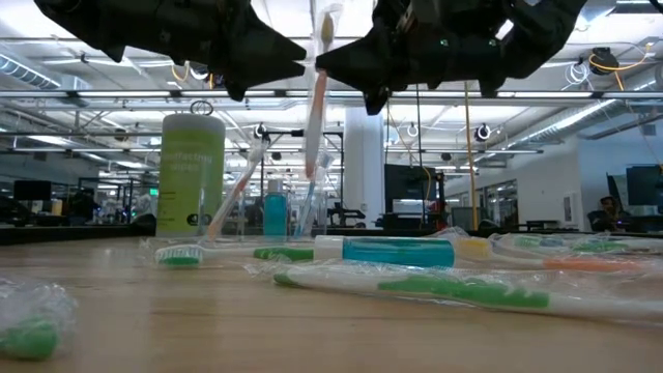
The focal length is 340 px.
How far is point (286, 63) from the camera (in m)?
0.394
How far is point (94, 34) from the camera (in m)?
0.351
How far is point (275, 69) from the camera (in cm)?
39.3
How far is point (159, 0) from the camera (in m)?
0.348
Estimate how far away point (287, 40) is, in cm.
35.3
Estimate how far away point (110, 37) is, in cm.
35.5
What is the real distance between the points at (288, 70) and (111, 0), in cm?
18.7
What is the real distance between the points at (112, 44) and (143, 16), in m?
0.051
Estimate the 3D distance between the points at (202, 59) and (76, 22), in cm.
13.3
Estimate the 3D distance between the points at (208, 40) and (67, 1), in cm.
14.5
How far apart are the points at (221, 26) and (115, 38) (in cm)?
12.8
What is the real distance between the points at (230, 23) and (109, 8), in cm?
13.1
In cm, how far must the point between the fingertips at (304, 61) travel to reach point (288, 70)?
2.4
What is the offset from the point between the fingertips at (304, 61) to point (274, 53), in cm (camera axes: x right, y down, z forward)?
-2.8, 0.3, -3.1
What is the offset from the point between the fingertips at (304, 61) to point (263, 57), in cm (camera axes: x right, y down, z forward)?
-4.0, 0.6, -2.8
